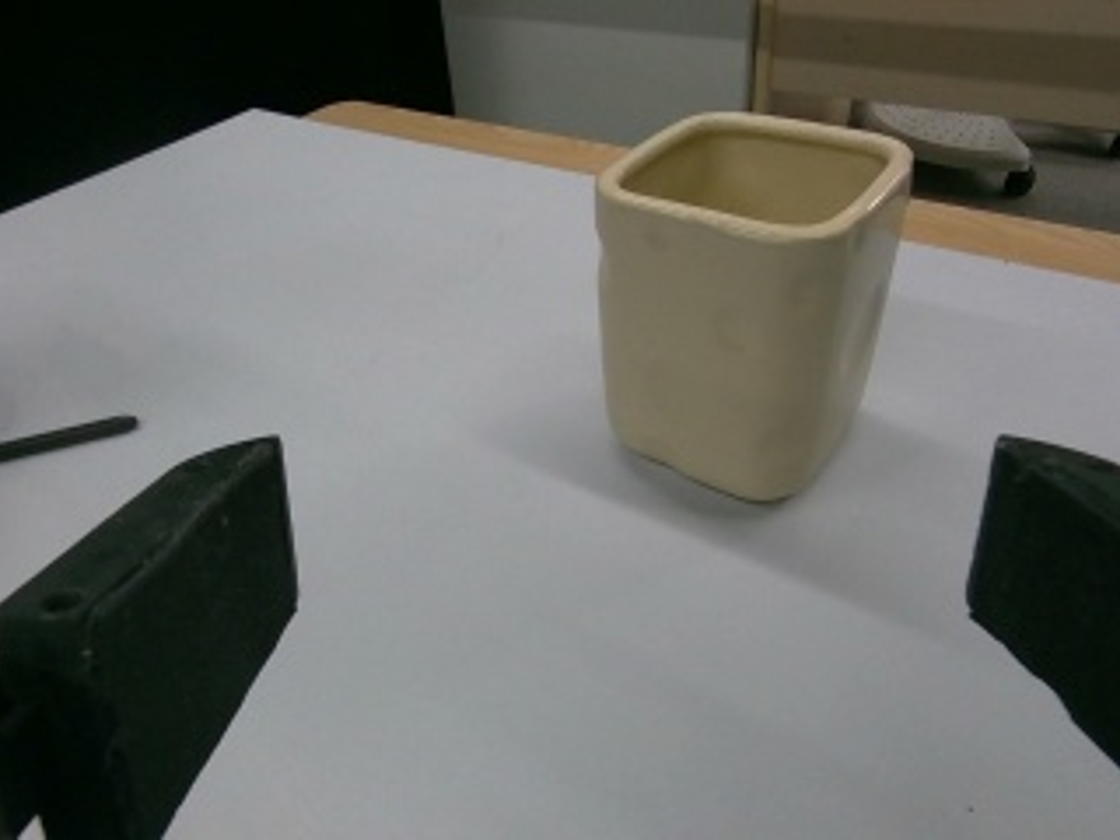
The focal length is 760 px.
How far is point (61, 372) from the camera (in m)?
0.37
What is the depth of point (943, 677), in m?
0.21
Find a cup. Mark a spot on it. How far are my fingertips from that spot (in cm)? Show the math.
Where the fingertips would meet: at (621, 478), depth ~ 11.2 cm
Cup: at (750, 306), depth ~ 21.0 cm
Forward = object depth - fingertip depth = 21.0 - 11.2 = 9.8 cm
Right of the fingertips ~ 4.4 cm
Down from the fingertips ~ -4.0 cm
Total distance = sqrt(forward**2 + right**2 + down**2) = sqrt(9.8**2 + 4.4**2 + (-4.0)**2) = 11.5 cm
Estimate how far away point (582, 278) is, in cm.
39.6
